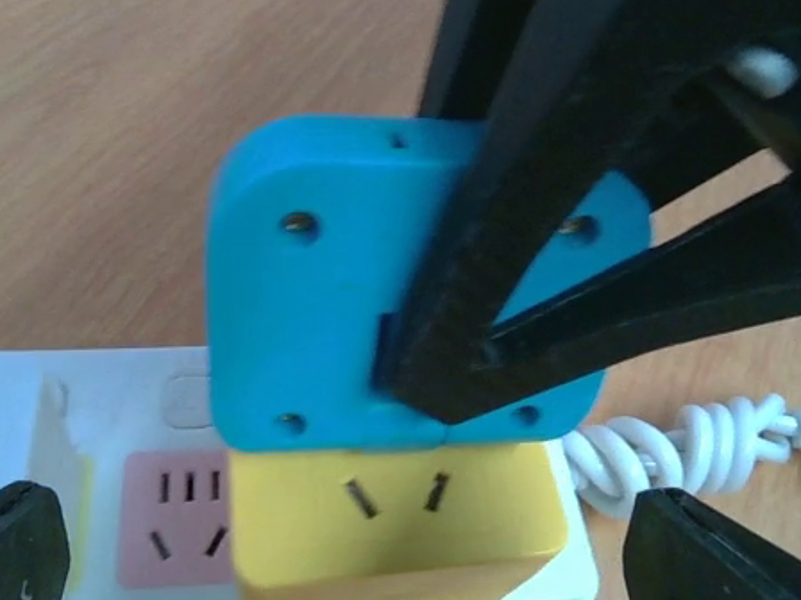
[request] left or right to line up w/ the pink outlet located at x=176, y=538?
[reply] left
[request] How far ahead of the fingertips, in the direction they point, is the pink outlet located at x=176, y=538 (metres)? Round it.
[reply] roughly 0.05 metres
